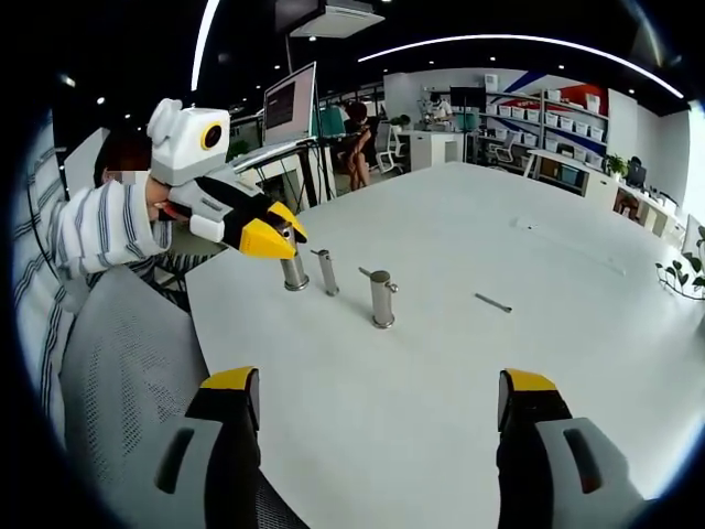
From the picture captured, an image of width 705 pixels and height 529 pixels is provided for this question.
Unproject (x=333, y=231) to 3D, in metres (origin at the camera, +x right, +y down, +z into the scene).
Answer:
(-0.068, -0.075, 0.455)

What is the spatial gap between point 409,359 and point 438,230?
0.279m

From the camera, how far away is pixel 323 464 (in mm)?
136

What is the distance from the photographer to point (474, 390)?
6.97 inches

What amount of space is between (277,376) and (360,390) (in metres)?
0.088

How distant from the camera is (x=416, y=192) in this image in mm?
619

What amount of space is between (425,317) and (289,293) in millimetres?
186

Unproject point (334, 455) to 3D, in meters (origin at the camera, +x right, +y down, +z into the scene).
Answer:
(-0.027, 0.150, 0.143)

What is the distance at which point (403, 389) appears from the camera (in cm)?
18.9

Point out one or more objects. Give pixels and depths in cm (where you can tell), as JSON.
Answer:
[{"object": "mesh chair", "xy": [122, 365]}, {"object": "held pin", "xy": [294, 270], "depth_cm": 20.8}]

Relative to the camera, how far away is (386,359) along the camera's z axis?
219mm

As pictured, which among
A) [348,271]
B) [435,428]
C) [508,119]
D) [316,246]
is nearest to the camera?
[435,428]

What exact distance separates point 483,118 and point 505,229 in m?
5.353

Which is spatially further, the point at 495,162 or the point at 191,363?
the point at 495,162

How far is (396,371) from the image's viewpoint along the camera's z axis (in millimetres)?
206

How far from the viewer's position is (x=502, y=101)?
11.156ft

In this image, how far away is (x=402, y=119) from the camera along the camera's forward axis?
11.927ft
